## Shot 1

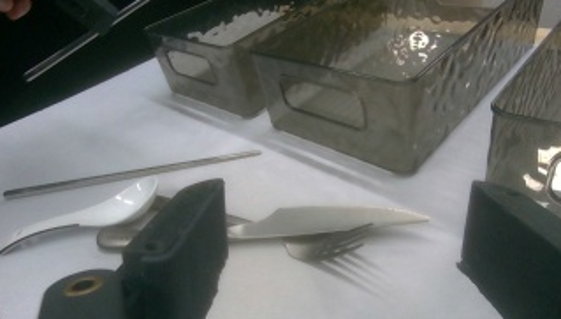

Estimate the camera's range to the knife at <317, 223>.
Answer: approximately 25.6 cm
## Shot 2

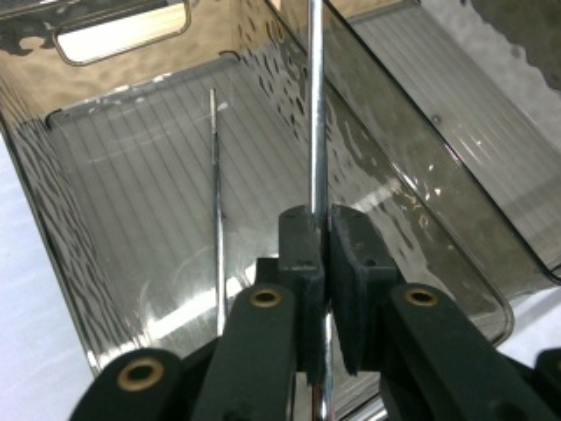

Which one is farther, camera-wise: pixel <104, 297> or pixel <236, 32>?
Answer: pixel <236, 32>
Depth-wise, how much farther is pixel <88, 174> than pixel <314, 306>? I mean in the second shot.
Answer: approximately 17.3 cm
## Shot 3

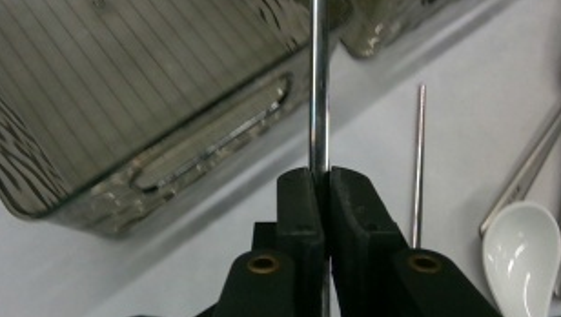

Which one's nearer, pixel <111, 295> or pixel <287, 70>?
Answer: pixel <287, 70>
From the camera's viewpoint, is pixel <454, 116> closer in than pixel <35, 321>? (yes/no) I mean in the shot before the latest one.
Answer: no
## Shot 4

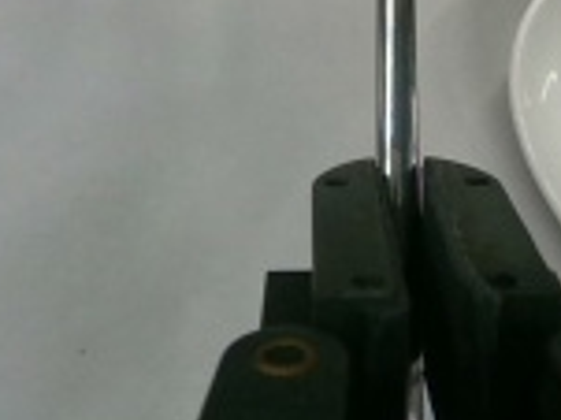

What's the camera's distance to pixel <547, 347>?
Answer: approximately 7.2 cm
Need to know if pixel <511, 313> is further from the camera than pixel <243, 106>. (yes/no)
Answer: no
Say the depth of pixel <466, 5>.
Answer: approximately 16.9 cm
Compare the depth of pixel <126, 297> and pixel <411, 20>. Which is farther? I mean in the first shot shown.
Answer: pixel <411, 20>
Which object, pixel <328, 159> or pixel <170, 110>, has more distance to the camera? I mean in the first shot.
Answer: pixel <170, 110>
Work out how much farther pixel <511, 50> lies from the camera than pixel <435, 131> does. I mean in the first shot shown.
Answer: approximately 6.4 cm
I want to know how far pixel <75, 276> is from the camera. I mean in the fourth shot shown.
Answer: approximately 16.9 cm
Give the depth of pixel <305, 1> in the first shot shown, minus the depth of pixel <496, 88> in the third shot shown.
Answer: 34.8 cm
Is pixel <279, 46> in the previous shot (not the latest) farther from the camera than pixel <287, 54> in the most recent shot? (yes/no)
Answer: yes
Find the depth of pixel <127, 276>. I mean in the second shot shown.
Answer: approximately 22.6 cm
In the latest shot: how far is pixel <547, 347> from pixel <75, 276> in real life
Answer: approximately 11.7 cm
